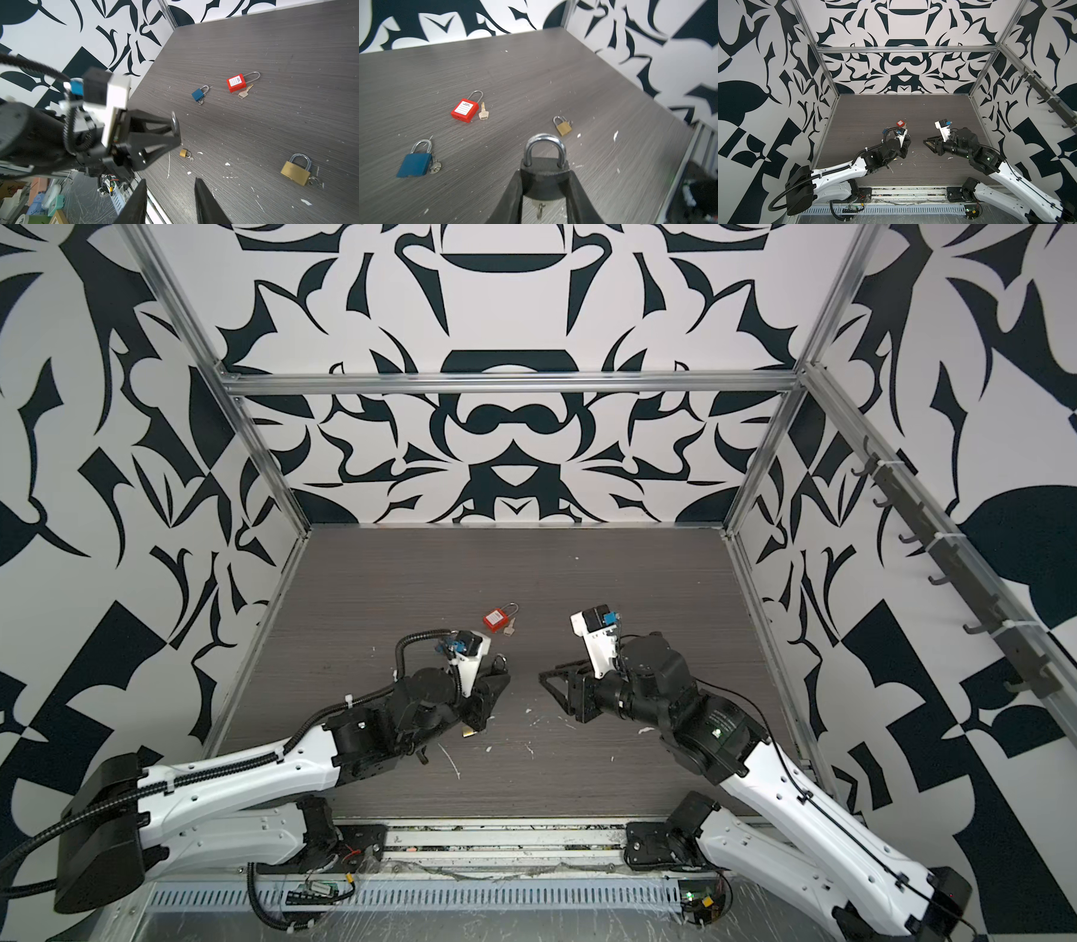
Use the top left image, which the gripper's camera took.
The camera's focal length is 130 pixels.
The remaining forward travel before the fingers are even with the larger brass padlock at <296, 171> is 10.2 cm.
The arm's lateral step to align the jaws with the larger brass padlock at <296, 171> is 23.9 cm to the right.
